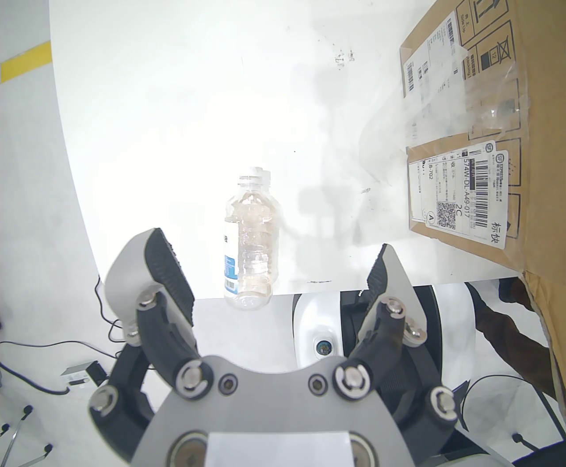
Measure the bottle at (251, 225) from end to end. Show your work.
True size ≈ 19.0 cm
Endpoints: (251, 167), (251, 309)
Size in pixels = 309 - 167 = 142 px
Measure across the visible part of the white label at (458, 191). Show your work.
True size ≈ 8.2 cm
Endpoints: (457, 235), (459, 150)
Size in pixels = √((459 - 457)² + (235 - 150)²) = 85 px
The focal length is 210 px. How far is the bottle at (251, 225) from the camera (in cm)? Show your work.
Depth = focal length · true size / size in pixels = 210 · 19.0 / 142 = 28.1 cm
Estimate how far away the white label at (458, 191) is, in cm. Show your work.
Depth = focal length · true size / size in pixels = 210 · 8.2 / 85 = 20.3 cm
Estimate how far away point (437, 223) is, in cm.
23.4
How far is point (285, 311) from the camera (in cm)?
103.2
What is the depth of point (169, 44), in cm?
26.7
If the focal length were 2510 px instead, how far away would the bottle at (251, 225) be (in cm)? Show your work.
Depth = focal length · true size / size in pixels = 2510 · 19.0 / 142 = 335.8 cm
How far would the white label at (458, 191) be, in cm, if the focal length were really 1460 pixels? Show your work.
Depth = focal length · true size / size in pixels = 1460 · 8.2 / 85 = 140.8 cm
